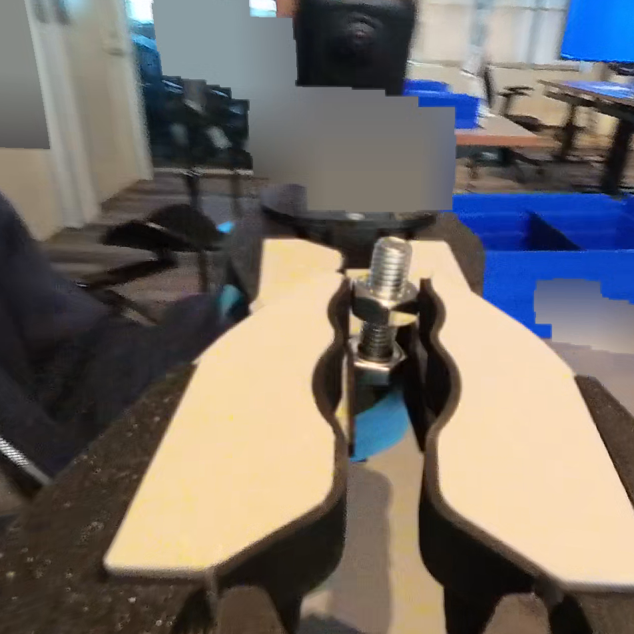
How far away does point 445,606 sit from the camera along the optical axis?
28.6 cm

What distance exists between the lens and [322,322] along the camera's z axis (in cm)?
10.8

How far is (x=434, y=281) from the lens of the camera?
0.120 meters

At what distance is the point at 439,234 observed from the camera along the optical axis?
20.1 cm

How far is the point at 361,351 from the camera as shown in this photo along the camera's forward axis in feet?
0.473

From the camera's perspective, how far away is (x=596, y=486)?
7.1cm

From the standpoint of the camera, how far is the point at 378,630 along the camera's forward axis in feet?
0.919

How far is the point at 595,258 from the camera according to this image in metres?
0.479
